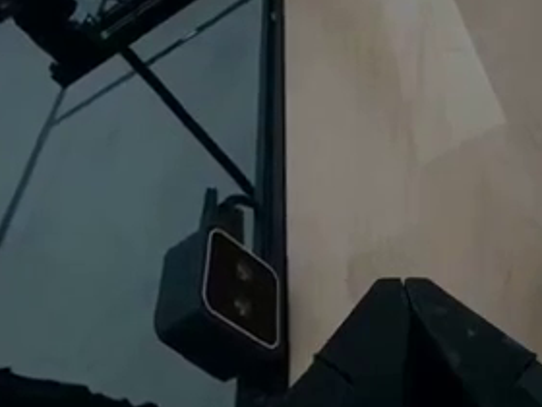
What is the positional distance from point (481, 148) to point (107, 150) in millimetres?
2523

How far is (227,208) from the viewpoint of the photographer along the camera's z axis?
308mm

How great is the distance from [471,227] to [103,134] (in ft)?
8.859

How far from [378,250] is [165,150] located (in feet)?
6.971

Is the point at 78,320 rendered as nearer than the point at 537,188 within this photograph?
No

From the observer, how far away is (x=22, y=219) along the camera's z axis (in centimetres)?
275.9

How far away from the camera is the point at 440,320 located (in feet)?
0.274

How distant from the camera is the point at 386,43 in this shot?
369mm

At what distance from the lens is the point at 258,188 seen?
1.175 ft

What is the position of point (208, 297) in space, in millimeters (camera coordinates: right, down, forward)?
(-23, 35, 238)

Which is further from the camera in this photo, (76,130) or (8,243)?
(76,130)

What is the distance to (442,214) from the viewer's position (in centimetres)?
26.0

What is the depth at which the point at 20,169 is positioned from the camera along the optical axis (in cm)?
318.3

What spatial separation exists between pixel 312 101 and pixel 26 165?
3.014 m

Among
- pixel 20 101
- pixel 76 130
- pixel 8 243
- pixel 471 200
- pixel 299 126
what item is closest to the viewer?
pixel 471 200

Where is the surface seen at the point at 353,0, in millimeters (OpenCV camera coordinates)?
(57, -139, 428)

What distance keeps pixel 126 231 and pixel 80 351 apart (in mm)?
436

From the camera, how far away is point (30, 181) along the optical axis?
117.38 inches

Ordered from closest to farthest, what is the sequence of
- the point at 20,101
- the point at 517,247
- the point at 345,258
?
1. the point at 517,247
2. the point at 345,258
3. the point at 20,101

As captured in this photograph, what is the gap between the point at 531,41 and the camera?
29.0cm

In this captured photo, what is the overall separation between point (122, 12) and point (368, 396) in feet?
2.196

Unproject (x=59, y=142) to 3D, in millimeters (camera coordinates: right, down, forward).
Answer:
(-987, -288, 3089)
